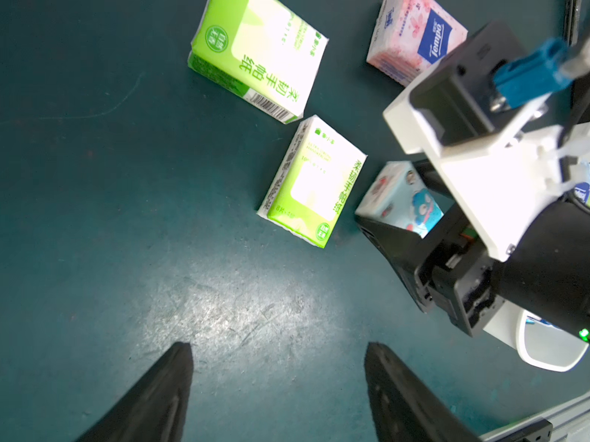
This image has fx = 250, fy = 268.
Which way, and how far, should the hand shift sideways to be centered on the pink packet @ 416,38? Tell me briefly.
Probably 10.0 cm right.
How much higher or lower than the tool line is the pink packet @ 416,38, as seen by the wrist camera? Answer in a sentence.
That's 11.6 cm up, gripper frame.
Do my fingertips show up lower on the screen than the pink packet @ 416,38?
Yes.
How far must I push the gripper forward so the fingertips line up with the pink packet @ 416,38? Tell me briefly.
15.8 cm in the pointing direction.
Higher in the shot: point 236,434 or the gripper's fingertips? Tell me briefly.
In the shot, the gripper's fingertips appear higher than point 236,434.
